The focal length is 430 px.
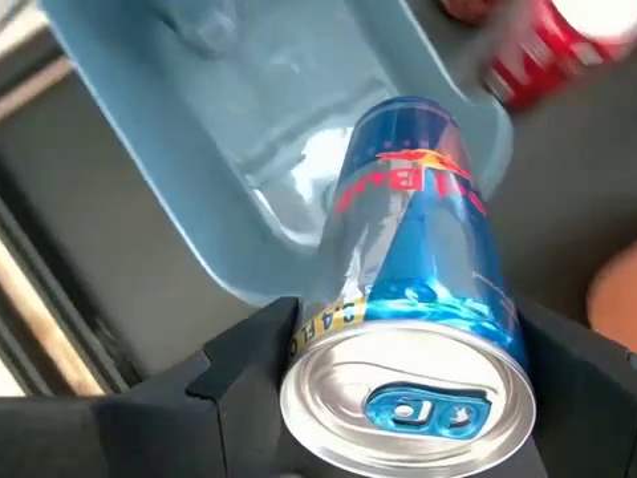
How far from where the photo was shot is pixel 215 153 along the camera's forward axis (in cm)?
35.0

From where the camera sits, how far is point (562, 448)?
7.2 centimetres

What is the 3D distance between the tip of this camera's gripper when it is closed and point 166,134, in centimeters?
22.4

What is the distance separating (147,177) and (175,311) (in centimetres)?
16.6

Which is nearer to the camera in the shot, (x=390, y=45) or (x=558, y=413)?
(x=558, y=413)

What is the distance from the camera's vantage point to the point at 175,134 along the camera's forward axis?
0.977 ft

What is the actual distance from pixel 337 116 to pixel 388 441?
11.56 inches

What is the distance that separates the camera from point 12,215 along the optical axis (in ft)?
1.211

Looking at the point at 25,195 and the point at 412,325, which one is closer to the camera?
the point at 412,325

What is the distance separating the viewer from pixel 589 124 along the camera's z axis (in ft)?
1.078

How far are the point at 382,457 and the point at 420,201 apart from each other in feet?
0.189

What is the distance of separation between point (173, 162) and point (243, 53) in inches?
5.26

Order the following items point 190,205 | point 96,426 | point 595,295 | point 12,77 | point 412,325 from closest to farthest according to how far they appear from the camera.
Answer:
1. point 96,426
2. point 412,325
3. point 190,205
4. point 595,295
5. point 12,77

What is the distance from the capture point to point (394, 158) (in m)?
0.122

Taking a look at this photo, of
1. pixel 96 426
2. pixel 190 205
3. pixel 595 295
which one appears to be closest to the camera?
pixel 96 426

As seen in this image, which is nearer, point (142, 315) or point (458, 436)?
point (458, 436)

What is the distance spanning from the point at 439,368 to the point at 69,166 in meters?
0.384

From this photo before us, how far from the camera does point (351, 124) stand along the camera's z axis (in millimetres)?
345

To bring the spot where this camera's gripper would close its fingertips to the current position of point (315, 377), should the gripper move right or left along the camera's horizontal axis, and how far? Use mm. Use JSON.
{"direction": "left", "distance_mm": 21}

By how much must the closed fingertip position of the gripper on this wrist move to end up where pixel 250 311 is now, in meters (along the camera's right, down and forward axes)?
(-0.076, 0.040, 0.255)

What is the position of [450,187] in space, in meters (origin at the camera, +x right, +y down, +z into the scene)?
(0.033, -0.013, 0.106)

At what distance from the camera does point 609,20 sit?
211mm

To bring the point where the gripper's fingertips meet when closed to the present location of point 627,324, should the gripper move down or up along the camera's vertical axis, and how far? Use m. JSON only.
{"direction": "down", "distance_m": 0.035}

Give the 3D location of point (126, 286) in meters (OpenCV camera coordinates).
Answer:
(-0.159, 0.039, 0.373)

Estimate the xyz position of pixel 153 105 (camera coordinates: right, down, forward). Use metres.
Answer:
(-0.106, -0.086, 0.289)

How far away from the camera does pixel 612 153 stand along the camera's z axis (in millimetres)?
328

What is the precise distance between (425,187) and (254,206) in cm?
26.0
